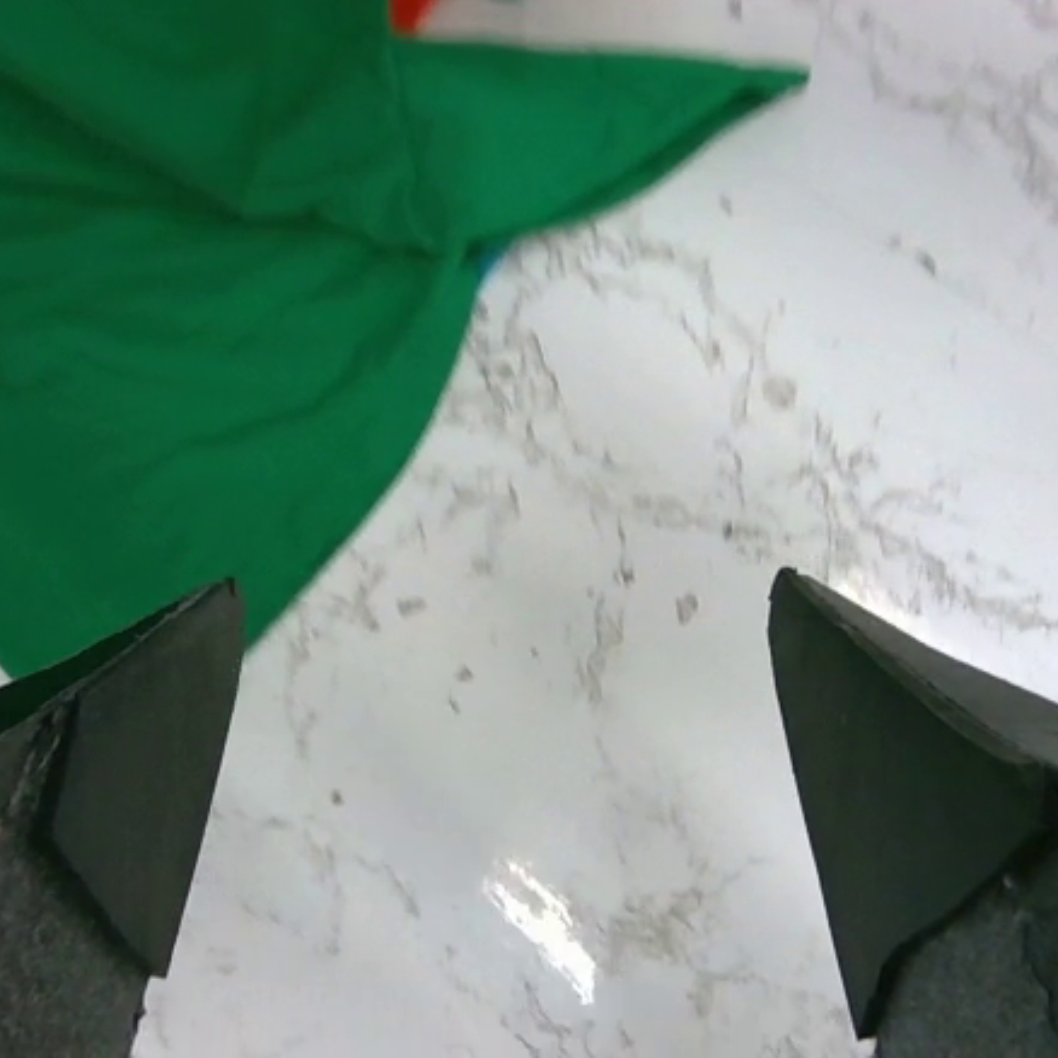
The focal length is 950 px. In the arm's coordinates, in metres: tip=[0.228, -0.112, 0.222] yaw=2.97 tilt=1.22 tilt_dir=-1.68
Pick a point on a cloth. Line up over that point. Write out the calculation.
Cloth: at (117, 225)
Spot straight below the gripper: (603, 721)
Error right in the picture ≈ -0.189 m
Error up in the picture ≈ 0.197 m
Picture right, in the arm's axes = (cos(yaw), sin(yaw)) = (cos(2.97), sin(2.97)) = (-0.985, 0.171)
Picture up, in the arm's axes = (-sin(yaw), cos(yaw)) = (-0.171, -0.985)
Move = error right × picture right + error up × picture up = -0.189 × (-0.985, 0.171) + 0.197 × (-0.171, -0.985) = (0.152, -0.226) m
Goal = tip + move = (0.228, -0.112) + (0.152, -0.226) = (0.380, -0.338) m
Distance to move = √(0.152² + (-0.226)²) = 0.272 m
Lined up already (within 0.02 m)? 0.272 ≥ 0.02, so no
